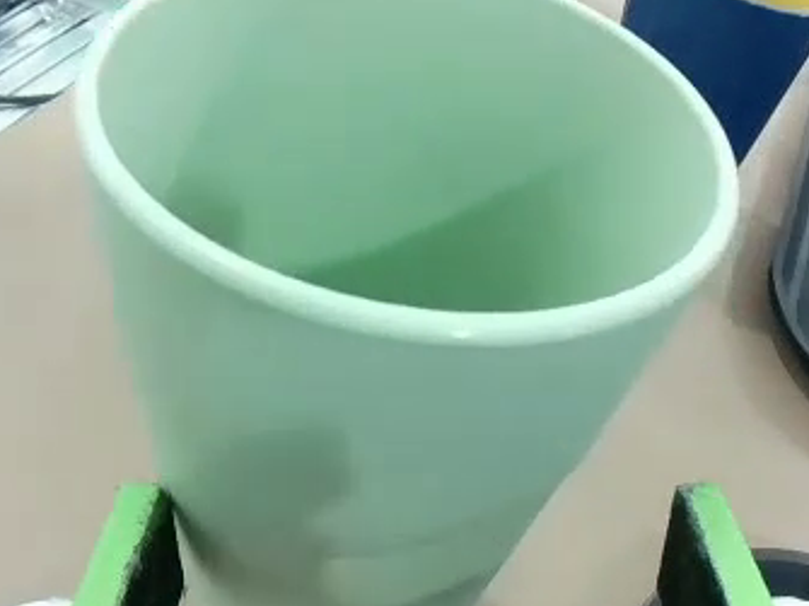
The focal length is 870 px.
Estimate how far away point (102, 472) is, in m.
0.237
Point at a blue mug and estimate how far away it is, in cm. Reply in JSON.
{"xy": [720, 3], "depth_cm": 27.0}
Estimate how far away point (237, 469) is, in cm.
10.7
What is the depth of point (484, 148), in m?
0.156
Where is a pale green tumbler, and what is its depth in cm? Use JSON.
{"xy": [414, 206], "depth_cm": 16.8}
